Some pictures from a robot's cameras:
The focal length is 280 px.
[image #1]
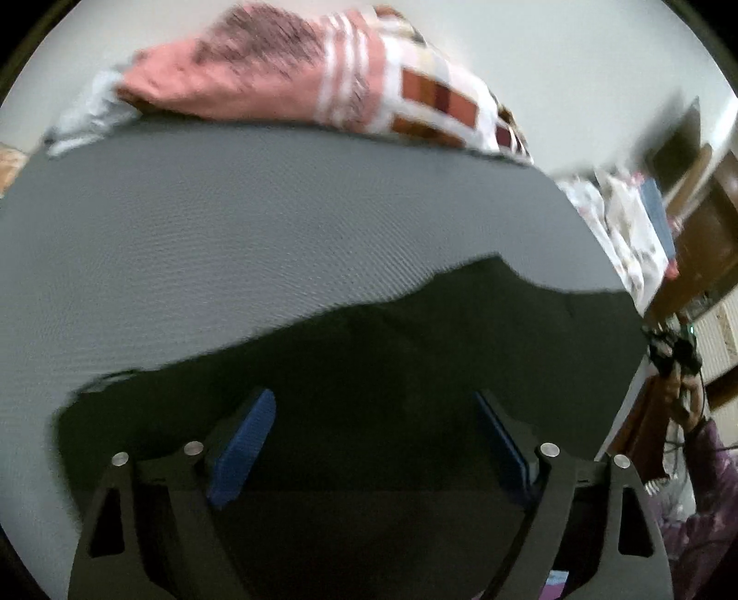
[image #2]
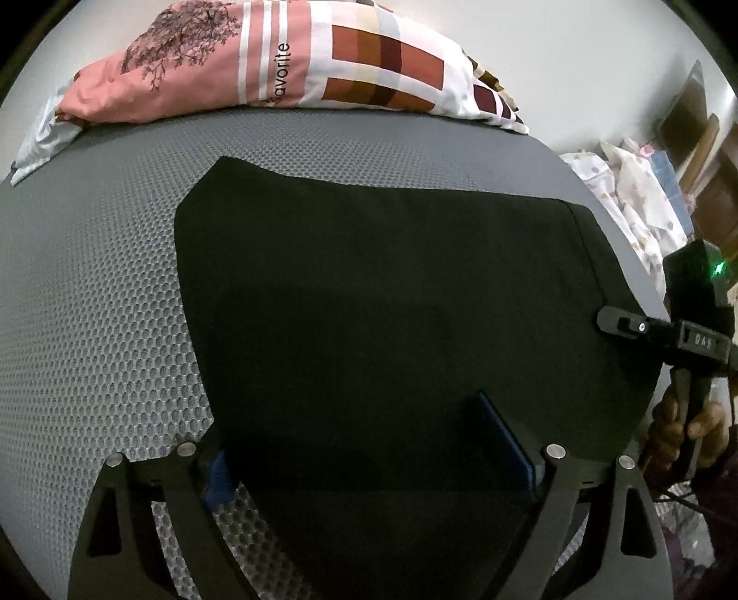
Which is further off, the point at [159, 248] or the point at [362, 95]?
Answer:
the point at [362, 95]
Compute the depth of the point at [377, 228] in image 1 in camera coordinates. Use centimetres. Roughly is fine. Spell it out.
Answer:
twenty-five centimetres
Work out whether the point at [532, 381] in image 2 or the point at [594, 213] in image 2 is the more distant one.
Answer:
the point at [594, 213] in image 2
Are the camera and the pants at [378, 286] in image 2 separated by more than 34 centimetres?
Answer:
no
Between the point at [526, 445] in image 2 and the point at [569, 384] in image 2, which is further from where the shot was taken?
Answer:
the point at [569, 384] in image 2
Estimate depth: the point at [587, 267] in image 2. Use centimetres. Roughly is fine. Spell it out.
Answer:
eighteen centimetres
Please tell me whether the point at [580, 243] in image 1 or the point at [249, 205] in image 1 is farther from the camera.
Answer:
the point at [580, 243] in image 1
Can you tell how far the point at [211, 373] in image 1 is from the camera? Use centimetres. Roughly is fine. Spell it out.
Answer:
thirteen centimetres
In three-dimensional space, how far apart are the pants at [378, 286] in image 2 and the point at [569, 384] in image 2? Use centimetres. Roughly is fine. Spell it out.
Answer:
thirteen centimetres
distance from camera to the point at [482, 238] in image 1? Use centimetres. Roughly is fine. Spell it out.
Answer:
thirty-one centimetres
